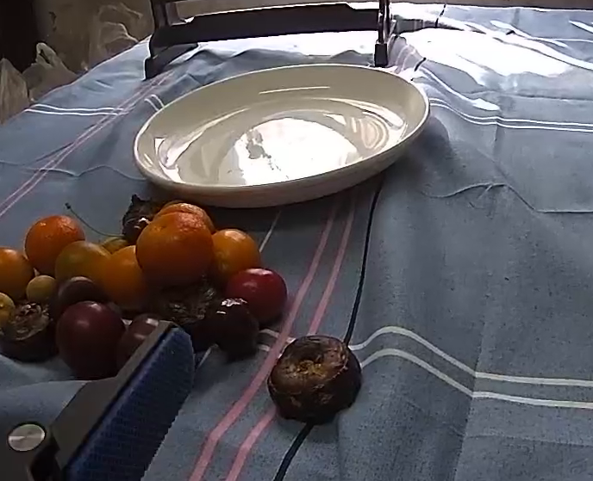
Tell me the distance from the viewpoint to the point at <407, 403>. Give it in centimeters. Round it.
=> 21 centimeters
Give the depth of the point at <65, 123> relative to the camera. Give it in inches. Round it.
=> 24 inches
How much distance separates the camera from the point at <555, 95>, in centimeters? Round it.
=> 49 centimeters
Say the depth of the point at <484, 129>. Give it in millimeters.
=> 444 millimeters
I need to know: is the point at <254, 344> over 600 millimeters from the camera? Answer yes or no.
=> no
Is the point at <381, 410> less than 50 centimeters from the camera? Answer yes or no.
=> yes
